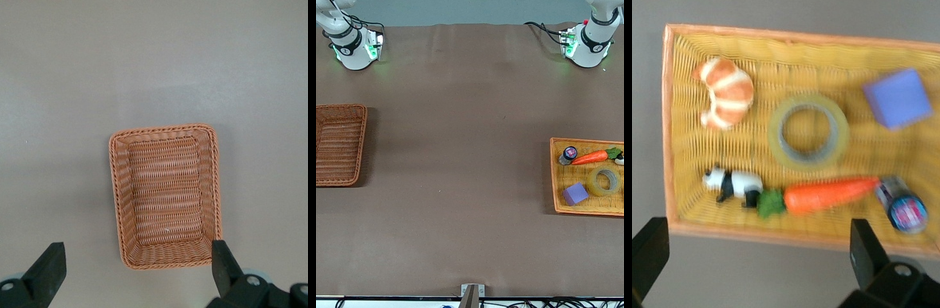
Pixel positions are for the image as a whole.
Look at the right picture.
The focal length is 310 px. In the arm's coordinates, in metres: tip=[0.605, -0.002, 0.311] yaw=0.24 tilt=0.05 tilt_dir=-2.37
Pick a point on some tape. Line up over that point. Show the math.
Tape: at (774, 133)
Spot straight below the gripper: (779, 143)
Gap right in the image ≈ -0.007 m
Gap up in the image ≈ 0.013 m
Image right, in the arm's axes = (cos(yaw), sin(yaw)) = (cos(0.24), sin(0.24)) = (0.971, 0.238)
Image up, in the arm's axes = (-sin(yaw), cos(yaw)) = (-0.238, 0.971)
Move = gap right · image right + gap up · image up = -0.007 · (0.971, 0.238) + 0.013 · (-0.238, 0.971) = (-0.010, 0.011) m
Target = tip + move = (0.605, -0.002) + (-0.010, 0.011) = (0.595, 0.009) m
Distance to move = √((-0.010)² + 0.011²) = 0.015 m
Already lined up (within 0.02 m)? 0.015 < 0.02, so yes
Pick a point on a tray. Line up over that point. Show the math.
Tray: at (815, 39)
Spot straight below the gripper: (779, 143)
Gap right in the image ≈ 0.050 m
Gap up in the image ≈ 0.136 m
Image right, in the arm's axes = (cos(yaw), sin(yaw)) = (cos(0.24), sin(0.24)) = (0.971, 0.238)
Image up, in the arm's axes = (-sin(yaw), cos(yaw)) = (-0.238, 0.971)
Move = gap right · image right + gap up · image up = 0.050 · (0.971, 0.238) + 0.136 · (-0.238, 0.971) = (0.016, 0.144) m
Target = tip + move = (0.605, -0.002) + (0.016, 0.144) = (0.621, 0.142) m
Distance to move = √(0.016² + 0.144²) = 0.145 m
Already lined up (within 0.02 m)? 0.145 ≥ 0.02, so no
